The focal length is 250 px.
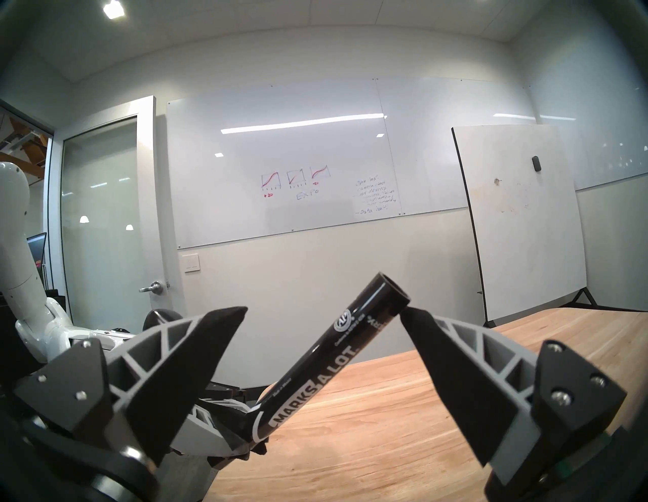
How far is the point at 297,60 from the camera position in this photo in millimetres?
1937

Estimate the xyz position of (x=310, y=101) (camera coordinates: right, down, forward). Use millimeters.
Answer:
(-79, -1161, 1923)

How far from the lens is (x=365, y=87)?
1965 mm

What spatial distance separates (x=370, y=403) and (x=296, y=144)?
6.056 feet

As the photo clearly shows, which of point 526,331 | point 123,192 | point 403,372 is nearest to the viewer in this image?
point 403,372

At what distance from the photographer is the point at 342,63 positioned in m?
1.964

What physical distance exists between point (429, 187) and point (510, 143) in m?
0.723

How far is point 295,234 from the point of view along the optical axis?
73.38 inches

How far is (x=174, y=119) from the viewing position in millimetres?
1834

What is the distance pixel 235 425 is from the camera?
0.128 meters

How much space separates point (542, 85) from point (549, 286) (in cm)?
202.4

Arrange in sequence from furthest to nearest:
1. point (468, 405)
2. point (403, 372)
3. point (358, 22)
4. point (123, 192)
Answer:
point (358, 22), point (123, 192), point (403, 372), point (468, 405)

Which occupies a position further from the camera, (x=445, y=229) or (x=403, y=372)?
(x=445, y=229)

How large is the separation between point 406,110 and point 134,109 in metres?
2.260

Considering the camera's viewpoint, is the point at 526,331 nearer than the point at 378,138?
Yes

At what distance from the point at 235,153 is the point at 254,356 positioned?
1.567m

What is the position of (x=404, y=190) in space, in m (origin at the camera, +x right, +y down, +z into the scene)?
(0.677, -0.438, 1.947)

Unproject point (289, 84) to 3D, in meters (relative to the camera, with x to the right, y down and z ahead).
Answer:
(-0.258, -1.323, 1.919)

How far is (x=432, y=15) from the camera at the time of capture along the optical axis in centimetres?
186.4

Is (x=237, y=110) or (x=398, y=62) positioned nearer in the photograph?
(x=237, y=110)

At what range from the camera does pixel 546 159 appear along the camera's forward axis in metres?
1.727

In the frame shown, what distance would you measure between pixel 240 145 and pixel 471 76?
2258 mm

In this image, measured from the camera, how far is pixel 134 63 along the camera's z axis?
183.1 cm
